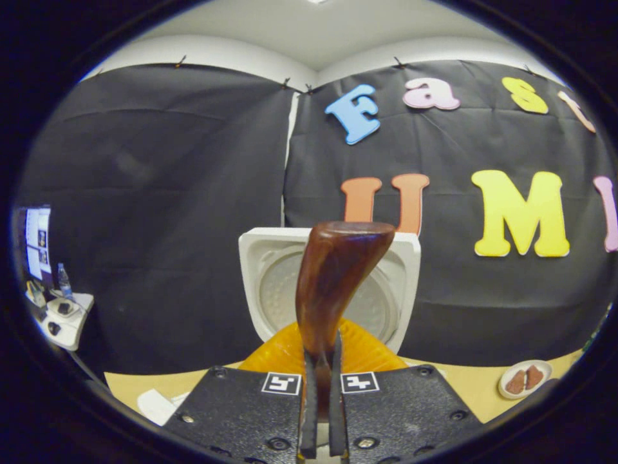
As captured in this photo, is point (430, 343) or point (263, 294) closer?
point (263, 294)

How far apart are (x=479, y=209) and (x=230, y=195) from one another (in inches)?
36.86

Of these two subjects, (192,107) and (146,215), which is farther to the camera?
(192,107)

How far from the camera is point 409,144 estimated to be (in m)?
0.568

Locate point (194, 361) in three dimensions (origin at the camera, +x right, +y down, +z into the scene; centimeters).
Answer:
(-52.8, 65.5, 64.1)

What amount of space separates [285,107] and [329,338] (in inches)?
44.08

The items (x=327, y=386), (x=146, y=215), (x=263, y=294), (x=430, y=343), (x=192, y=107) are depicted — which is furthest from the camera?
(x=192, y=107)

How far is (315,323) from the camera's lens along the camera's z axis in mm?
82

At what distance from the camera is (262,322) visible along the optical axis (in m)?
0.273

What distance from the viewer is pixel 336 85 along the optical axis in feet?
2.450

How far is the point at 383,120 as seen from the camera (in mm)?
633

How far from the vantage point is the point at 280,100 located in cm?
85.6

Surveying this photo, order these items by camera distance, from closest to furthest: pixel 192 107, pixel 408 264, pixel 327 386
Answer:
pixel 327 386 < pixel 408 264 < pixel 192 107

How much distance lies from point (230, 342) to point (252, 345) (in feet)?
0.390

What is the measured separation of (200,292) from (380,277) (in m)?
0.781

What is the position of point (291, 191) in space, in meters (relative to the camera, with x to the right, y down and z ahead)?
(-0.070, -0.188, 0.821)

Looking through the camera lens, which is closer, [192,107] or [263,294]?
[263,294]

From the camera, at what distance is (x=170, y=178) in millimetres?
672

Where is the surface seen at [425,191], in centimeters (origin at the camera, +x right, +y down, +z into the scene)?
(34.6, -14.2, 53.6)

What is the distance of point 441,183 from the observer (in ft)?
1.670

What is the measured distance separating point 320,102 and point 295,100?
193mm

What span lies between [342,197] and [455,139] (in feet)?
1.542

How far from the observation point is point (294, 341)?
102 mm
